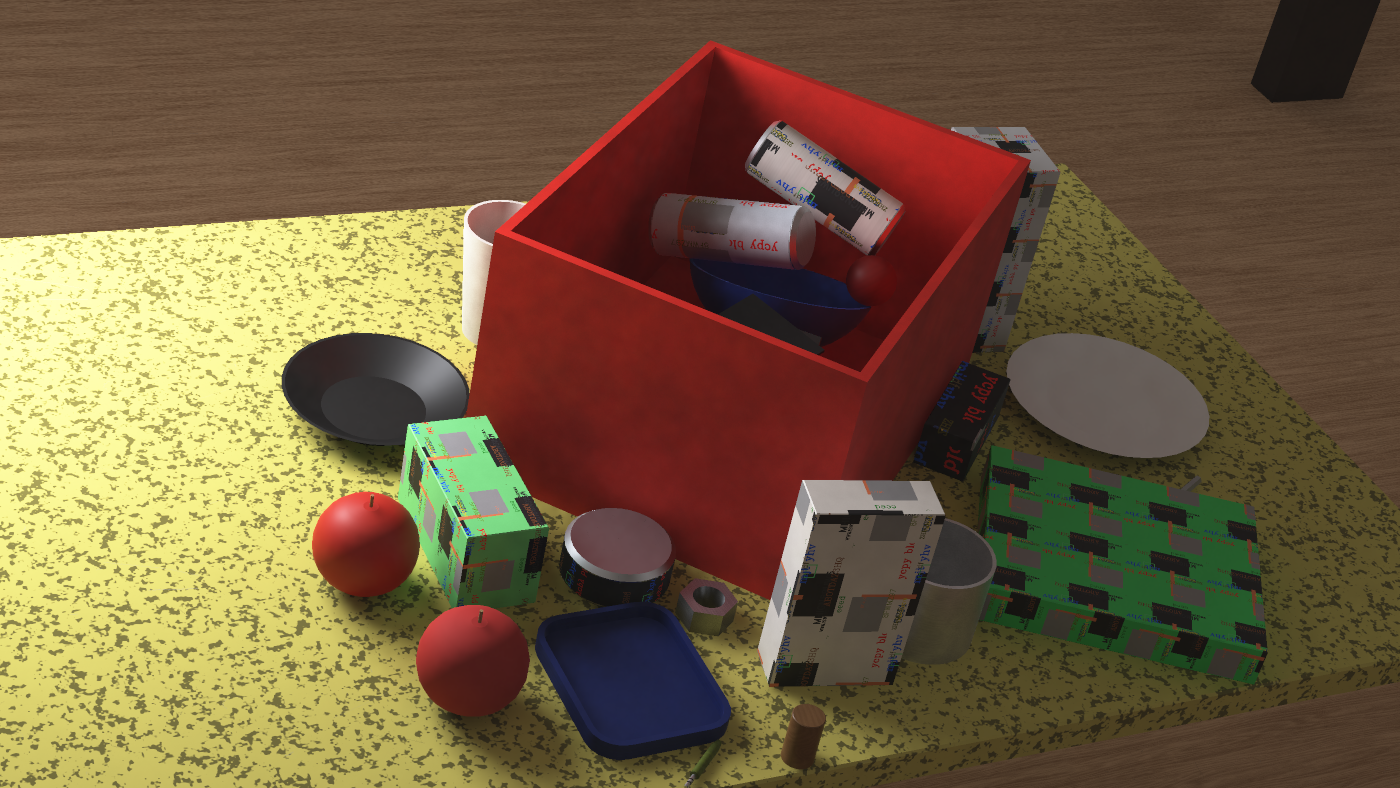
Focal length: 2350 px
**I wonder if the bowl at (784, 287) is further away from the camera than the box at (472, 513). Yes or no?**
Yes

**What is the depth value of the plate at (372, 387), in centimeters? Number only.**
191

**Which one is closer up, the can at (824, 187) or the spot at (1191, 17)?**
can at (824, 187)

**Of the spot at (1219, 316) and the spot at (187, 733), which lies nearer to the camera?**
spot at (187, 733)

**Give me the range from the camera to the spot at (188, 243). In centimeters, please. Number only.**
204

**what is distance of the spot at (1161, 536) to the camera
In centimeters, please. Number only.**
189

